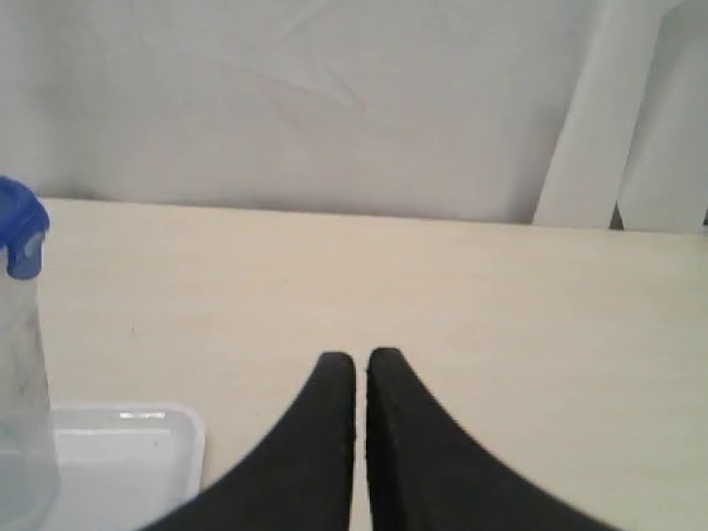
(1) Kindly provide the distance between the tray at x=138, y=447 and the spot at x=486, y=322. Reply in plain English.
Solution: It comes to 12.4 inches.
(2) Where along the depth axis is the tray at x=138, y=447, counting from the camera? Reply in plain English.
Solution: Estimated at 15.3 inches.
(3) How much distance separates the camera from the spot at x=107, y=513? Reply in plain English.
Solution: The spot at x=107, y=513 sits about 13.6 inches away.
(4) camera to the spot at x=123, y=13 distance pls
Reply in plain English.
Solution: It's 25.1 inches away.
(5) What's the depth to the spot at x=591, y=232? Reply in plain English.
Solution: Roughly 30.9 inches from the viewpoint.
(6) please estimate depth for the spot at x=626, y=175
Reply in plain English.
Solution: About 30.0 inches from the camera.
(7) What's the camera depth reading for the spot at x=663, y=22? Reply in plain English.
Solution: I'd estimate 26.5 inches.
